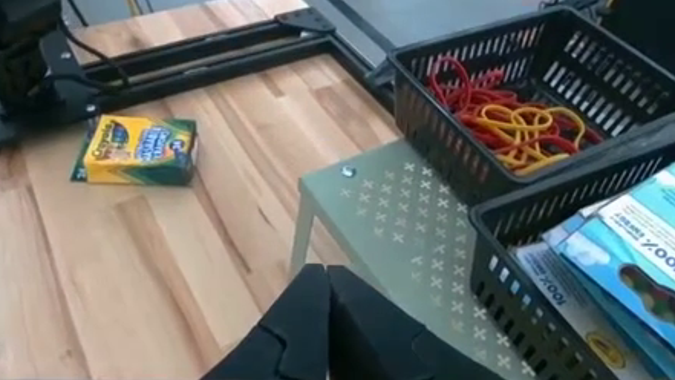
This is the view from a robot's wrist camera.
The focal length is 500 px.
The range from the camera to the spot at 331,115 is 57.7 cm.
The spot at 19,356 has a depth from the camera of 34.2 cm.
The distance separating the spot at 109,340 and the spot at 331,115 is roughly 33.9 cm.
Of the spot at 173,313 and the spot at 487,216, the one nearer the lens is the spot at 487,216.
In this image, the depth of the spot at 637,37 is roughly 218.2 cm.
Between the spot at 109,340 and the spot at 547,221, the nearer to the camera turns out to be the spot at 547,221.
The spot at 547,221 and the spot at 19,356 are 36.8 cm apart.
